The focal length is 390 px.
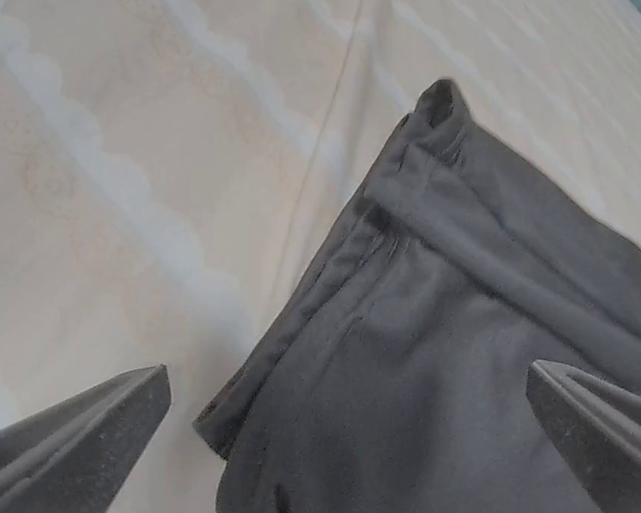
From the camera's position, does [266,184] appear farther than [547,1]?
No

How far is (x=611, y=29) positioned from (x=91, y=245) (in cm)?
77.6

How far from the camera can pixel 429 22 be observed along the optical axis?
239 mm

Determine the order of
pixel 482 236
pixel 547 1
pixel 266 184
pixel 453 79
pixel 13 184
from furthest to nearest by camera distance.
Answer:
pixel 547 1 > pixel 453 79 > pixel 482 236 > pixel 266 184 > pixel 13 184

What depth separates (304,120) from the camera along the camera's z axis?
0.167m

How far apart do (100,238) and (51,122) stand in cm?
4.9

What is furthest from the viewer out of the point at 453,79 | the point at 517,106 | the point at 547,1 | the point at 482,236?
the point at 547,1

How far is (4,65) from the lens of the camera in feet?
0.382

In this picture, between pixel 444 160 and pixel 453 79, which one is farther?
pixel 453 79

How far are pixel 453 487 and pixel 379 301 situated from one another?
0.240 ft

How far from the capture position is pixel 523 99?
0.254 meters

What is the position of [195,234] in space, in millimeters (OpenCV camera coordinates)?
(-43, -7, 133)

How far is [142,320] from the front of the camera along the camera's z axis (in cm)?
11.8

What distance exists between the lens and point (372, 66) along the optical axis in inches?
7.68

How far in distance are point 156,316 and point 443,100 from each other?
17.7 cm

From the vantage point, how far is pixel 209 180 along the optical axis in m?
0.141

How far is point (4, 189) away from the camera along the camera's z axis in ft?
0.357

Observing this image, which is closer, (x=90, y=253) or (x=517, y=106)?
(x=90, y=253)

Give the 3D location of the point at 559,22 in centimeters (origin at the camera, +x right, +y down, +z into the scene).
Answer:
(29.0, -27.4, 36.5)

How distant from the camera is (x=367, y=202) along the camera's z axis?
155 millimetres

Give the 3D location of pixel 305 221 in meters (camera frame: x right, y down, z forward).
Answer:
(-0.006, -0.013, 0.151)

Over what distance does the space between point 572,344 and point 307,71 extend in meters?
0.193

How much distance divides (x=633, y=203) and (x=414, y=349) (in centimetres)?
28.7
